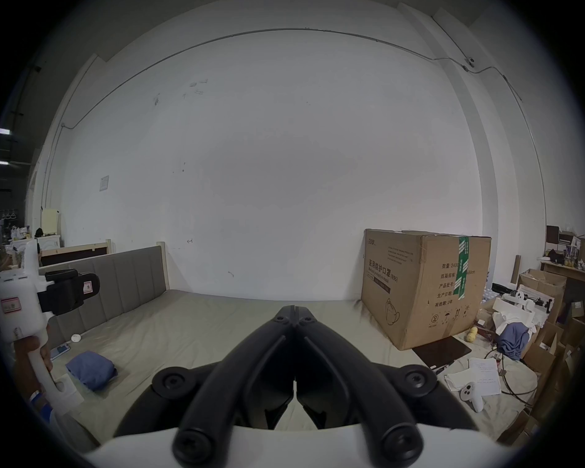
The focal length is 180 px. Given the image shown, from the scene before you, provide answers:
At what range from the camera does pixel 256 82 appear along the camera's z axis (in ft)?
3.596

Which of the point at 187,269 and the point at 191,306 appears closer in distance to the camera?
the point at 191,306

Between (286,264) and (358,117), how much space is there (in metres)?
1.215

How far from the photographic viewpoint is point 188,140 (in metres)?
1.142

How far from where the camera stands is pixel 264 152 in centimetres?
112.8

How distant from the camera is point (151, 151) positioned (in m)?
1.155

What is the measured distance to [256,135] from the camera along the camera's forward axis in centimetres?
112.3

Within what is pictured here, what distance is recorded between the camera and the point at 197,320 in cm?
78.7

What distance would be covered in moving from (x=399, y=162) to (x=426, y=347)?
3.928ft

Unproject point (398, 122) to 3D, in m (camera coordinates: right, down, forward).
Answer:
(0.853, -0.896, 1.060)

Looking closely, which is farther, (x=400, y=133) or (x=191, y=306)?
(x=400, y=133)

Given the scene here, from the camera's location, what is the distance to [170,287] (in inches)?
47.50

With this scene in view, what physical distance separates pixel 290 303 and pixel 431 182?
1414 millimetres

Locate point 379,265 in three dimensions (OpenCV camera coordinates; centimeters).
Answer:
(48.6, 17.5, 90.0)

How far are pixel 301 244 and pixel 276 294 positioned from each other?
15.37 inches

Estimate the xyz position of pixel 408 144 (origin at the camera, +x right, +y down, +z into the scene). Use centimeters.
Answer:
(91.0, -70.3, 106.8)

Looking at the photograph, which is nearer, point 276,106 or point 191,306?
point 191,306

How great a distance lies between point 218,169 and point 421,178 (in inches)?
60.40

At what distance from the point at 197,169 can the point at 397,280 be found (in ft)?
4.780

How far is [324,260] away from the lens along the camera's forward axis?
45.43 inches

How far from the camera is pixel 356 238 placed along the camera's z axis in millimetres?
1139
